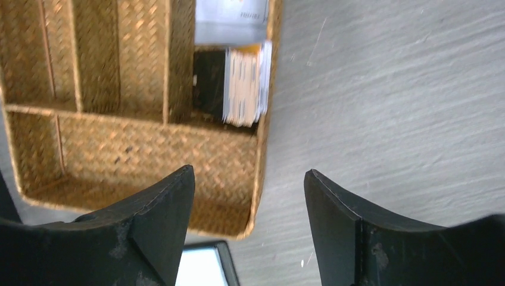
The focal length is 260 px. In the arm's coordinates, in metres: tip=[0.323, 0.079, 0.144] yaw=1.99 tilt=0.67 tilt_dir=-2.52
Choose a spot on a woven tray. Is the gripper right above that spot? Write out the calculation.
Woven tray: at (106, 128)
Where the gripper would land: (263, 145)
Error right in the image ≈ -0.193 m
Error up in the image ≈ -0.001 m
Image right, in the arm's axes = (cos(yaw), sin(yaw)) = (cos(1.99), sin(1.99)) = (-0.407, 0.913)
Image up, in the arm's axes = (-sin(yaw), cos(yaw)) = (-0.913, -0.407)
Move = error right × image right + error up × image up = -0.193 × (-0.407, 0.913) + (-0.001) × (-0.913, -0.407) = (0.079, -0.176) m
Goal = tip + move = (0.323, 0.079) + (0.079, -0.176) = (0.402, -0.097) m
Length of the move = √(0.079² + (-0.176)²) = 0.193 m
Lined up (within 0.02 m)? 0.193 ≥ 0.02, so no
